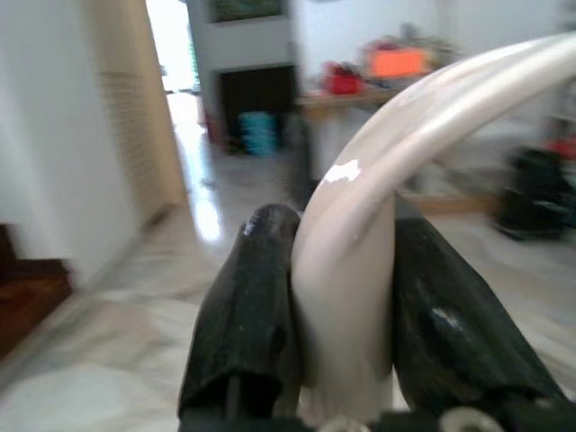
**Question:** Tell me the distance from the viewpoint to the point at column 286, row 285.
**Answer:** 0.065 meters

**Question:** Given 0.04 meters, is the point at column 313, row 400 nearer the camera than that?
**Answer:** No

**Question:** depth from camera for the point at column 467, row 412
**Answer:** 0.076 meters

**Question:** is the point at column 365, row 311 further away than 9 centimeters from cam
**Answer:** No

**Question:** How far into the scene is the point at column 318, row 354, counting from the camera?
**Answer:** 0.067 meters

